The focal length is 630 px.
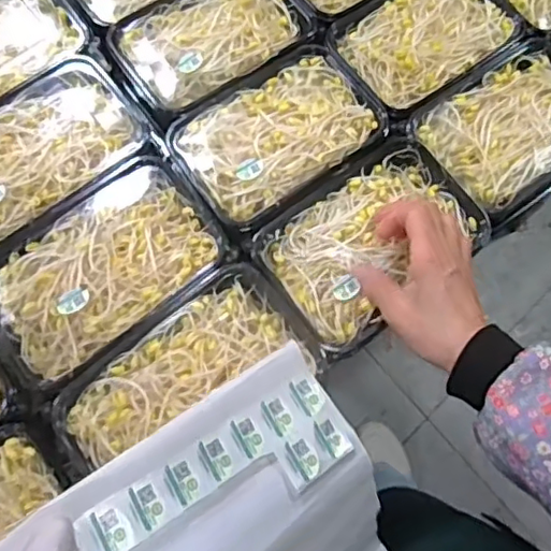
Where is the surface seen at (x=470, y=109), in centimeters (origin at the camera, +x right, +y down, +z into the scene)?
(18.4, -15.7, 56.8)

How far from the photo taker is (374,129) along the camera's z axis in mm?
562

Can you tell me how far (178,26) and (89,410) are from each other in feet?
1.15

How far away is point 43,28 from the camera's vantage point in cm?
58.9

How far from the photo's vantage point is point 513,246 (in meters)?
1.51

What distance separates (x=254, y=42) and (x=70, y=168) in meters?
0.20

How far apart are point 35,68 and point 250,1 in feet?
0.70

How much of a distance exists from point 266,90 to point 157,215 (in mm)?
155

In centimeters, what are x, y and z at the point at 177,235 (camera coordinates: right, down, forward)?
(-8.0, -3.7, 53.5)

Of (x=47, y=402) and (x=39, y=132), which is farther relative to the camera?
(x=39, y=132)

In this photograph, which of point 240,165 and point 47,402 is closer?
point 47,402

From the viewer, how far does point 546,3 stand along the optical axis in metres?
0.60

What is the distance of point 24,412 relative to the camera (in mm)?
497

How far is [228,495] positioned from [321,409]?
7.1cm

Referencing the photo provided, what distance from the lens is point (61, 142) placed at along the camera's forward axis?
55.2 cm

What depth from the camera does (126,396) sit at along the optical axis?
0.50 meters

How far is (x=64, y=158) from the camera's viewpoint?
1.804ft

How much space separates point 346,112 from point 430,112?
79 millimetres

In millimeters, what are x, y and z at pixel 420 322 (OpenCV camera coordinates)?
(105, 30, 463)

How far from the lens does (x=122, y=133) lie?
1.830 feet
